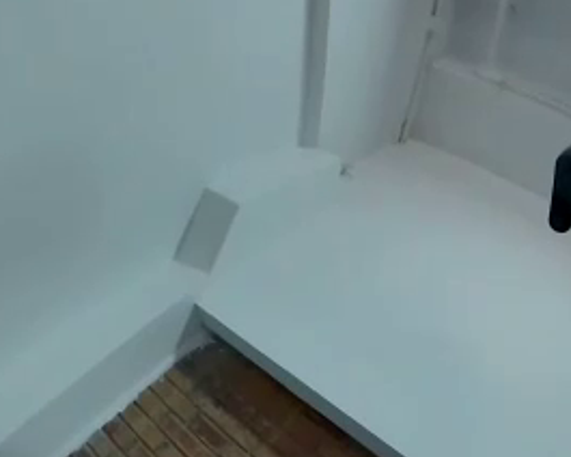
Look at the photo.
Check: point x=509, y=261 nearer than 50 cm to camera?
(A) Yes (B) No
(B)

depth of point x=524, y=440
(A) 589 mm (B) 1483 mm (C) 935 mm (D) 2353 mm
(A)

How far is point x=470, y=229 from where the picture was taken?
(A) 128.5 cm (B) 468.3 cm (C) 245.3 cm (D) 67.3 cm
(A)

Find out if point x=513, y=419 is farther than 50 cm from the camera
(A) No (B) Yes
(B)

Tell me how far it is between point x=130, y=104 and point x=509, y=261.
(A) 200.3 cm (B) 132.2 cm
(B)

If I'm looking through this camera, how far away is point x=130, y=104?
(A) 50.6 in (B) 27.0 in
(B)

